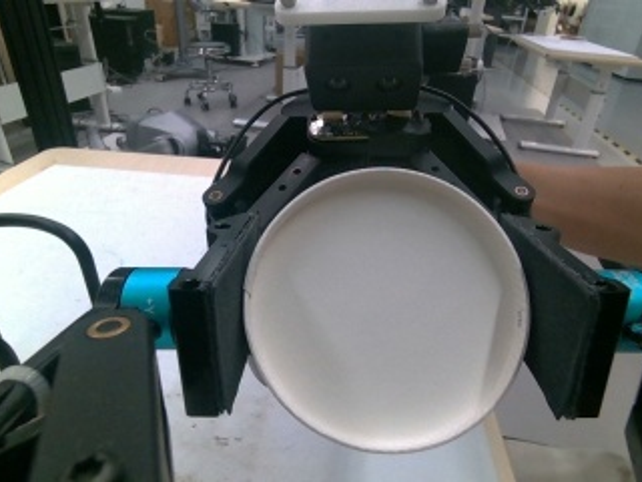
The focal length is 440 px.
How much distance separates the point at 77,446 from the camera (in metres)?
0.05

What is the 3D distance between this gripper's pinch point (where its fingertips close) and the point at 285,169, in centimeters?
8.0

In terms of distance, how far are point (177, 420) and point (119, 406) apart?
0.24 m

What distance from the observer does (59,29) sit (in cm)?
229.3

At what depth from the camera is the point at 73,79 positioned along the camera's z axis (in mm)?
2190

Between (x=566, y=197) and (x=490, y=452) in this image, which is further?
(x=566, y=197)

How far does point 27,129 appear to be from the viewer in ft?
7.58

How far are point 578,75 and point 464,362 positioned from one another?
389.3 centimetres

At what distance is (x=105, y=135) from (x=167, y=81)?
1.55 meters

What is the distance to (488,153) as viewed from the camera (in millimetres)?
163

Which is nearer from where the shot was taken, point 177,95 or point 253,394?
point 253,394

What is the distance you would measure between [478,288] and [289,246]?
36mm

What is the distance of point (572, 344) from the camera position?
2.75 inches

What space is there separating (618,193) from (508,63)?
4276mm

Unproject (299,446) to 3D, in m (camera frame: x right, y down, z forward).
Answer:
(-0.012, 0.123, 0.260)

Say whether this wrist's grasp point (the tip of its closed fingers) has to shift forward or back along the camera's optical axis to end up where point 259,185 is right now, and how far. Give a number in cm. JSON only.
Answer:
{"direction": "forward", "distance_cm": 5.6}

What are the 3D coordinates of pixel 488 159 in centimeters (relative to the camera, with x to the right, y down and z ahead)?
(6.3, -3.1, 16.1)

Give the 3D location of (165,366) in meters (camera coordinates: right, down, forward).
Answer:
(-0.107, 0.087, 0.307)

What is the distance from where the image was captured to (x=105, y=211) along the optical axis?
0.49 m

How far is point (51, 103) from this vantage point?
125.6 cm

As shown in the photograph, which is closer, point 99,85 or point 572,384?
point 572,384

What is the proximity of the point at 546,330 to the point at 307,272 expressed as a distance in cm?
4.5

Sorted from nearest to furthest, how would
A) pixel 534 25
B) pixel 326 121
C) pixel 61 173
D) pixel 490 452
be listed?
pixel 326 121, pixel 490 452, pixel 61 173, pixel 534 25

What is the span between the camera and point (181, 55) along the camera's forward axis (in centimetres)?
374.7

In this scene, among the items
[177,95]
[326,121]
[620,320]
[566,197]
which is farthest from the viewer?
[177,95]

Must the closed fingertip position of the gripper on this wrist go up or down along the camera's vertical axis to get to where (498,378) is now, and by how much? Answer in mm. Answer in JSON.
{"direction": "down", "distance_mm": 18}

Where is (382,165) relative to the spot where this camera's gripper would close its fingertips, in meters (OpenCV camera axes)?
(0.010, -0.037, 0.059)
